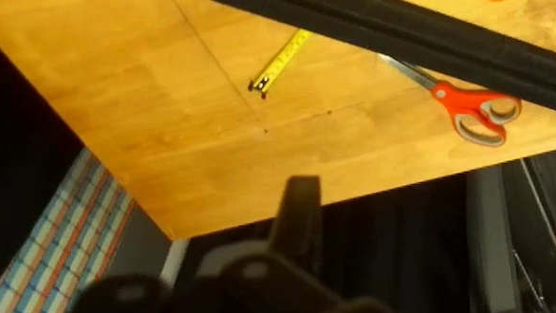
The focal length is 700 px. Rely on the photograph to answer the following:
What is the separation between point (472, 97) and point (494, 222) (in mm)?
589

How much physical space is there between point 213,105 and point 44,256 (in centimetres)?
44.0

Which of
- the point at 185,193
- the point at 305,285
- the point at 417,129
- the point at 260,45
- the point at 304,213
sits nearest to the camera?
the point at 305,285

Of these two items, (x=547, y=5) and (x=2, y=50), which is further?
(x=2, y=50)

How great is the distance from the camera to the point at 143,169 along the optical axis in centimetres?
95.8

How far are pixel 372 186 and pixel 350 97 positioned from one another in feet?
0.51

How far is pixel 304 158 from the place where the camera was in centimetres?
90.2

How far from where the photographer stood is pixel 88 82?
0.86 metres

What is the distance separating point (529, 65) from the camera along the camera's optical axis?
726mm

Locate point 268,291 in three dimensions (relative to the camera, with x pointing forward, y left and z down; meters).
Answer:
(0.112, 0.001, 0.021)

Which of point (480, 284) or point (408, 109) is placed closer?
point (408, 109)

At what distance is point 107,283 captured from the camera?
11.3 centimetres

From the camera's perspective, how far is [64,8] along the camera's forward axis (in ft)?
2.59

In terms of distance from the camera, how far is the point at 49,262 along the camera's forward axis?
44.86 inches

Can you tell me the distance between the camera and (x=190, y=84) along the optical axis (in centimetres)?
84.2

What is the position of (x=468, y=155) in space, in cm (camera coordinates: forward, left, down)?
(85.0, -23.8, -0.1)

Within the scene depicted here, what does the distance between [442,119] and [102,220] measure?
0.68 m

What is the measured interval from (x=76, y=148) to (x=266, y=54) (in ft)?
1.35

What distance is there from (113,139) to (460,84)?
446 mm

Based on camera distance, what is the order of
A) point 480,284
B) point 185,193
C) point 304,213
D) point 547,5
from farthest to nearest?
point 480,284 > point 185,193 > point 547,5 > point 304,213

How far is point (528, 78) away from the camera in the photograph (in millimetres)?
736

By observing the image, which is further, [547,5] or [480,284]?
[480,284]

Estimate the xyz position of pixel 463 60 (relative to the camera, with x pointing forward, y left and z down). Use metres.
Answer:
(0.730, -0.200, -0.104)
